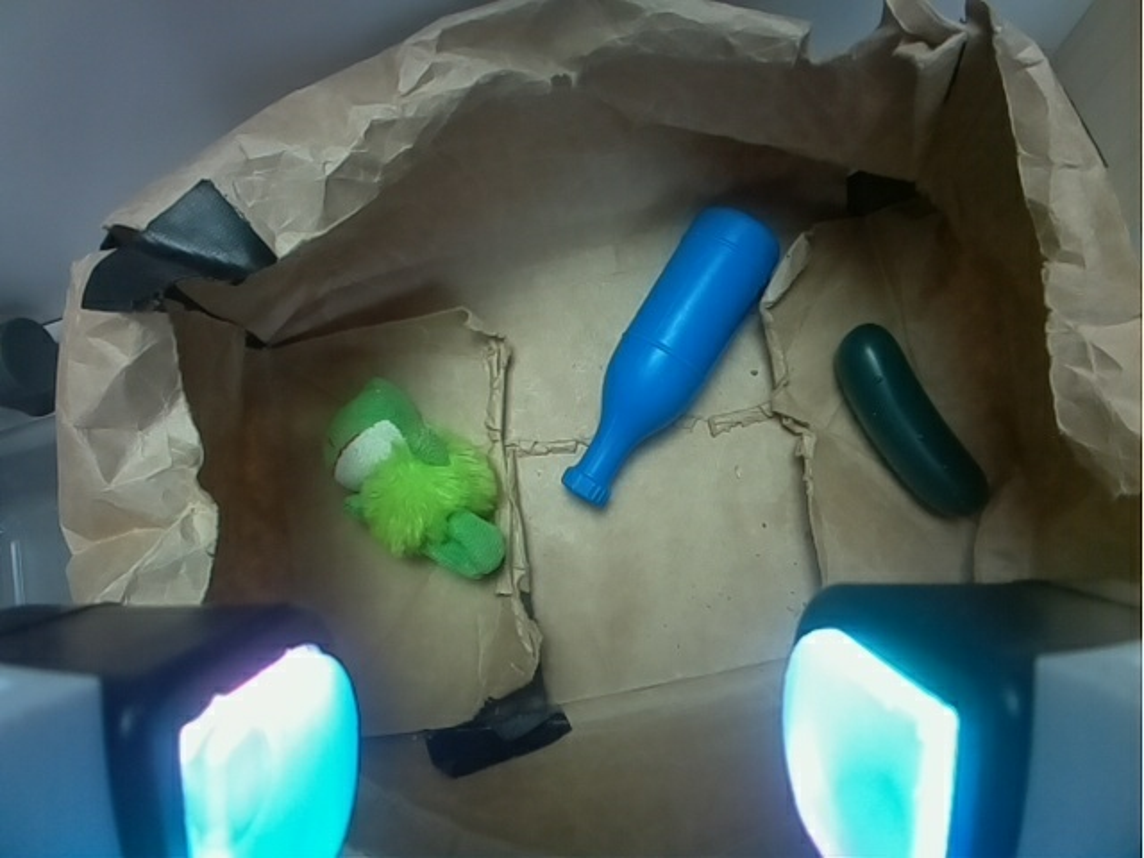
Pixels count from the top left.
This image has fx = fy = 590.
Estimate the physical length of the blue bottle from the picture.
(A) 10.9 centimeters
(B) 6.7 centimeters
(C) 4.1 centimeters

(A)

Does the blue bottle surpass 1.5 centimeters in width?
(A) No
(B) Yes

(B)

depth from camera for the green plush toy
(A) 32.9 centimeters
(B) 57.7 centimeters
(C) 10.7 centimeters
(D) 18.8 centimeters

(D)

